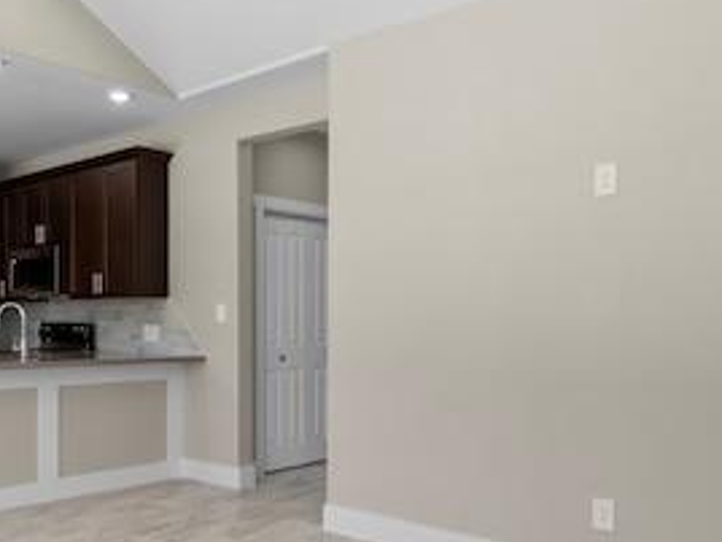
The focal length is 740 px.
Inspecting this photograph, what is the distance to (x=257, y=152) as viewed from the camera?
5364 mm

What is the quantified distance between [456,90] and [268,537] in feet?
7.87

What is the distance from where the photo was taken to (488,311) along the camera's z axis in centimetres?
357

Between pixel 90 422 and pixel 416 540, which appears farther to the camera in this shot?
pixel 90 422

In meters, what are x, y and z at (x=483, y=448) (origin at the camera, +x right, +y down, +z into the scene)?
(0.53, 0.83, 3.54)

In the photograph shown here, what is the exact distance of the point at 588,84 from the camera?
3409 millimetres

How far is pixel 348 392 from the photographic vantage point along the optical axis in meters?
3.97

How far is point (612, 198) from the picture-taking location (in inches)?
131

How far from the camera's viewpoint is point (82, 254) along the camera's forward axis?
5.43 meters

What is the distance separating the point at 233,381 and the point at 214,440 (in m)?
0.46

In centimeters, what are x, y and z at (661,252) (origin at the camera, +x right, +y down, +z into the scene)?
(113, -5, 322)

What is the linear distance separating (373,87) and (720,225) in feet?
5.60

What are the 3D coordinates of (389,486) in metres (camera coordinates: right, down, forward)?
(0.12, 1.10, 3.78)

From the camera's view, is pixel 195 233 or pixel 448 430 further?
pixel 195 233

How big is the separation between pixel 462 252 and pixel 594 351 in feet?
2.41

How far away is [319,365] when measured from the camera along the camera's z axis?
590cm

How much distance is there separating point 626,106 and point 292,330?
3.00m

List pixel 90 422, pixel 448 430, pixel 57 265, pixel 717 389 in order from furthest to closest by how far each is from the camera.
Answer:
pixel 57 265
pixel 90 422
pixel 448 430
pixel 717 389

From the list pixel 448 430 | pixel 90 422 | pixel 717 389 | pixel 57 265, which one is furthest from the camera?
pixel 57 265

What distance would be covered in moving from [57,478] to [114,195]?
2.12 metres

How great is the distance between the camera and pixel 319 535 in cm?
386

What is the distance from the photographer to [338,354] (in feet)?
13.2

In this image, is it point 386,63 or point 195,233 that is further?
point 195,233
